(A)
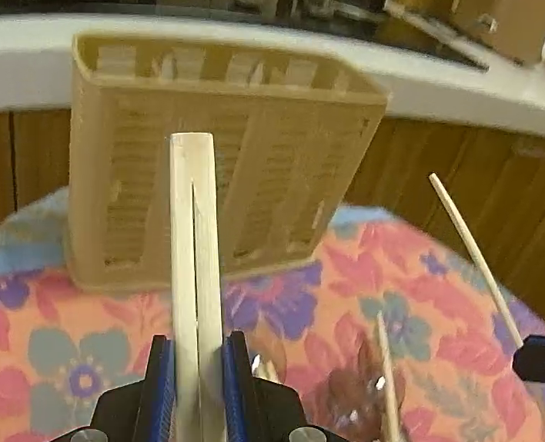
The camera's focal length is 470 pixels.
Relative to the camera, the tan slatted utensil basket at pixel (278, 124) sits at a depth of 255 mm.
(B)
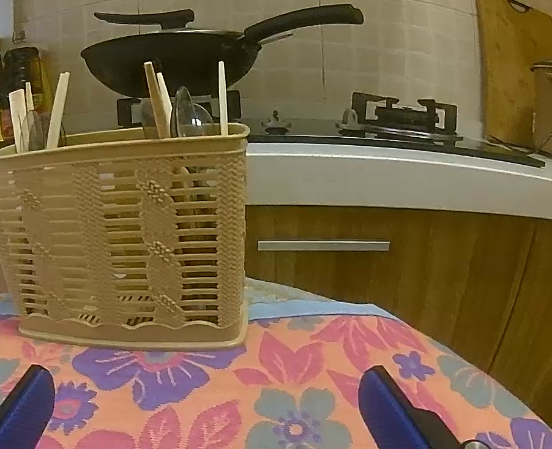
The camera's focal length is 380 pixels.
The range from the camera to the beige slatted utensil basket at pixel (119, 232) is 216 mm.
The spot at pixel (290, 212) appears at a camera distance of 388 mm.
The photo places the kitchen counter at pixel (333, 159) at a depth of 362 mm.
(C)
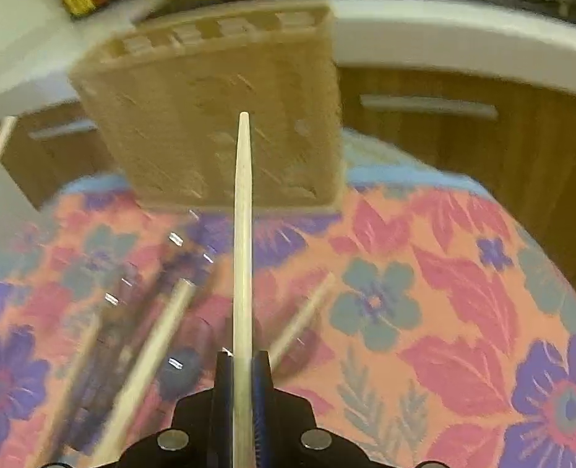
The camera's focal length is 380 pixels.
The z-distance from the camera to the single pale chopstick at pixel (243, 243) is 138 mm.
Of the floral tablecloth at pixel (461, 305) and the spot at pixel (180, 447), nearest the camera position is the spot at pixel (180, 447).
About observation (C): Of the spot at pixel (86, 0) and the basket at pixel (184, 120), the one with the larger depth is the spot at pixel (86, 0).
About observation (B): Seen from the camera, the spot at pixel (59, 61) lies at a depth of 828 mm.
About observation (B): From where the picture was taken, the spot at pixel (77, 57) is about 832 mm away.
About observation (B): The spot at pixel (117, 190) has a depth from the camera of 207 mm.
